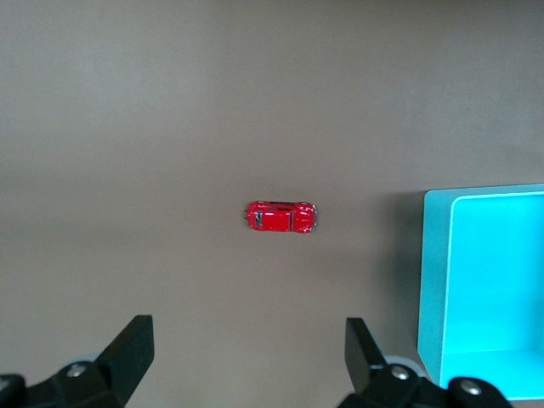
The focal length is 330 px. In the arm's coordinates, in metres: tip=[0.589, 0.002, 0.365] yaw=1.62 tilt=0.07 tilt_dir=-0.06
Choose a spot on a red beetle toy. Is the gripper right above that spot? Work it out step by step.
Red beetle toy: pixel (281, 217)
Spot straight below the gripper: (266, 199)
Error right in the picture ~ 0.024 m
Error up in the picture ~ -0.022 m
Picture right, in the arm's axes = (cos(yaw), sin(yaw)) = (cos(1.62), sin(1.62)) = (-0.049, 0.999)
Picture up, in the arm's axes = (-sin(yaw), cos(yaw)) = (-0.999, -0.049)
Move = error right * picture right + error up * picture up = 0.024 * (-0.049, 0.999) + (-0.022) * (-0.999, -0.049) = (0.021, 0.025) m
Goal = tip + move = (0.589, 0.002) + (0.021, 0.025) = (0.610, 0.027) m
Distance to move = sqrt(0.021**2 + 0.025**2) = 0.033 m
Lined up (within 0.02 m)? 0.033 >= 0.02, so no
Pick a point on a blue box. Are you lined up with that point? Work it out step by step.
Blue box: pixel (434, 280)
Spot straight below the gripper: (266, 199)
Error right in the picture ~ 0.260 m
Error up in the picture ~ -0.124 m
Picture right, in the arm's axes = (cos(yaw), sin(yaw)) = (cos(1.62), sin(1.62)) = (-0.049, 0.999)
Picture up, in the arm's axes = (-sin(yaw), cos(yaw)) = (-0.999, -0.049)
Move = error right * picture right + error up * picture up = 0.260 * (-0.049, 0.999) + (-0.124) * (-0.999, -0.049) = (0.111, 0.266) m
Goal = tip + move = (0.589, 0.002) + (0.111, 0.266) = (0.700, 0.268) m
Distance to move = sqrt(0.111**2 + 0.266**2) = 0.288 m
Lined up (within 0.02 m)? 0.288 >= 0.02, so no
